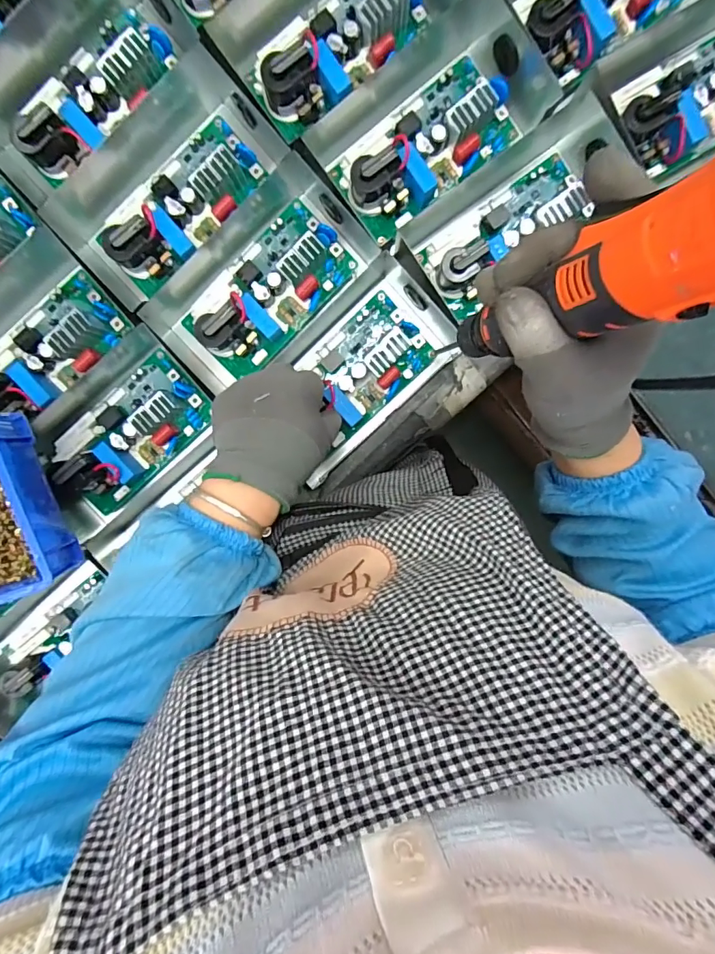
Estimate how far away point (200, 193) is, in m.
0.380
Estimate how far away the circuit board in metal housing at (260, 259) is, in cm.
42.5
